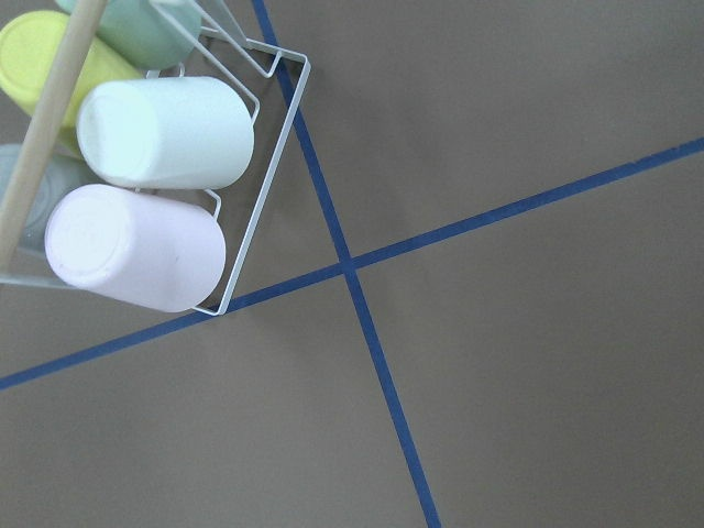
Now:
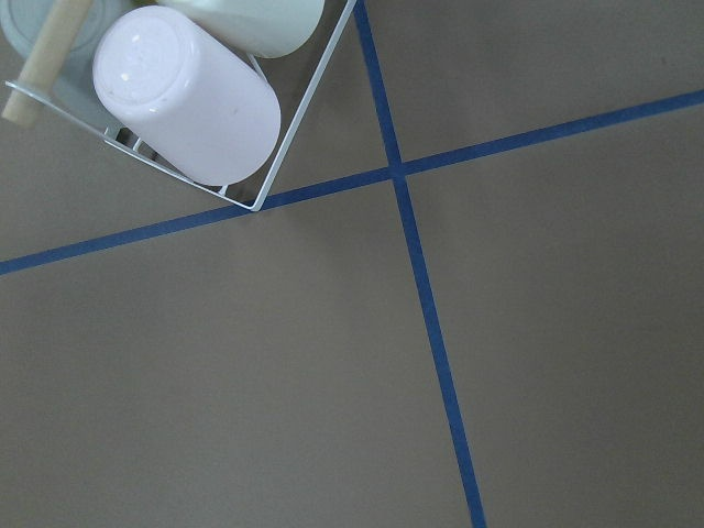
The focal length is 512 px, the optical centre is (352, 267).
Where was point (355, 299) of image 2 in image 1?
[320, 389]
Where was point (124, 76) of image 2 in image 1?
[72, 251]
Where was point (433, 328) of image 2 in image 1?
[395, 410]
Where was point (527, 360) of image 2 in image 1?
[485, 434]
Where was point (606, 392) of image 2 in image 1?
[562, 458]
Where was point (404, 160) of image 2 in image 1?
[353, 255]
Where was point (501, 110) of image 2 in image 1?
[436, 201]
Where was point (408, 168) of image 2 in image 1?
[358, 263]
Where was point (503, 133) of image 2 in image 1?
[440, 223]
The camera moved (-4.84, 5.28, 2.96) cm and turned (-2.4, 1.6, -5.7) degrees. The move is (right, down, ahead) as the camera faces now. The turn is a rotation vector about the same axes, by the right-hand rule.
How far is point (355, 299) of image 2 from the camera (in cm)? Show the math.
Match in image 1: (320, 389)
Lens distortion: small
Corrected for the turn = (320, 389) rotated by (2.4, -1.6, 5.7) degrees = (295, 362)
Shift in y = 362 − 299 = 63 px
Pixels from centre = 362 − 267 = 95 px
Depth = (focal length × move down − pixels from centre × move ahead) / shift = (512 × 5.28 − 95 × 2.96) / 63 = (2703.36 − 281.2) / 63 = 2422.16 / 63 = 38.4 cm
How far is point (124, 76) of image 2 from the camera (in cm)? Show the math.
Match in image 1: (72, 251)
Lens distortion: small
Corrected for the turn = (72, 251) rotated by (2.4, -1.6, 5.7) degrees = (56, 200)
Shift in y = 200 − 76 = 124 px
Pixels from centre = 200 − 267 = -67 px
Depth = (focal length × move down − pixels from centre × move ahead) / shift = (512 × 5.28 − (-67) × 2.96) / 124 = (2703.36 − (-198.32)) / 124 = 2901.68 / 124 = 23.4 cm
